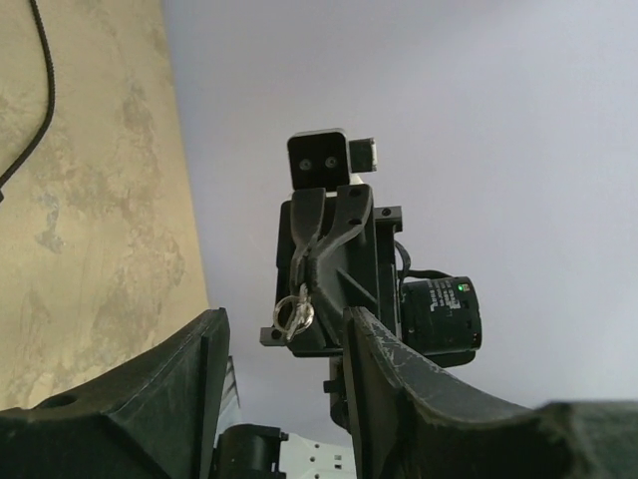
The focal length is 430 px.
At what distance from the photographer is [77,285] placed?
416 mm

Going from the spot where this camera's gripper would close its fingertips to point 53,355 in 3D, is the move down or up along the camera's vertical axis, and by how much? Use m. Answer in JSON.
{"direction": "down", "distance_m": 0.077}

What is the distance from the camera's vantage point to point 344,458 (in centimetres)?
48.4

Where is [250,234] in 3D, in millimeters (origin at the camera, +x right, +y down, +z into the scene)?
(-123, -10, 765)

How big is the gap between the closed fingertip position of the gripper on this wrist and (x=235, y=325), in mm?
664

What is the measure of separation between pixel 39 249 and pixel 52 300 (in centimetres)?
4.7

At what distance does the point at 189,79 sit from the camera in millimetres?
759

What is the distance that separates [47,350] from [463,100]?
0.670m

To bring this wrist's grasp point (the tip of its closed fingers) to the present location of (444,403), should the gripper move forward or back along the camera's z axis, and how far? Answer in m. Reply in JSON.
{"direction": "back", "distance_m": 0.076}

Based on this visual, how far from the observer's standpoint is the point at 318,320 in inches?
7.43

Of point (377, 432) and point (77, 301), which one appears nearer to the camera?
point (377, 432)

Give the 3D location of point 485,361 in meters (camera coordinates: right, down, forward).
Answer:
(0.284, 0.208, 0.731)

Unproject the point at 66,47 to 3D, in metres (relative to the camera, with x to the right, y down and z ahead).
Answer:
(-0.273, -0.207, 0.453)

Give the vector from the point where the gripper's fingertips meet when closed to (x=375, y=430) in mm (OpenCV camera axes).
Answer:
(23, 15, -55)

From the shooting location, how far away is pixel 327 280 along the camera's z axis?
0.177m

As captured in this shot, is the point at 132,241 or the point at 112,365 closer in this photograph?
the point at 112,365

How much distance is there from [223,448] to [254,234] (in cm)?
38.1

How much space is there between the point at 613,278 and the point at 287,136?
1.925 feet

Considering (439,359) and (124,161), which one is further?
(124,161)

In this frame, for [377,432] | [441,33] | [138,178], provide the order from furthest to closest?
1. [441,33]
2. [138,178]
3. [377,432]

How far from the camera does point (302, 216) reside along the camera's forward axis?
0.252 m

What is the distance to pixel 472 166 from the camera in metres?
0.713

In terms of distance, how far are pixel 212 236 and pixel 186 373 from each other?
27.48 inches

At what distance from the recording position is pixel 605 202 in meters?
0.689

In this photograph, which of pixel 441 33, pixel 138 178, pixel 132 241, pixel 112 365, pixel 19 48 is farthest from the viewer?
pixel 441 33

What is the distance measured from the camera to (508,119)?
701 mm

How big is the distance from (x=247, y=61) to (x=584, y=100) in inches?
21.87
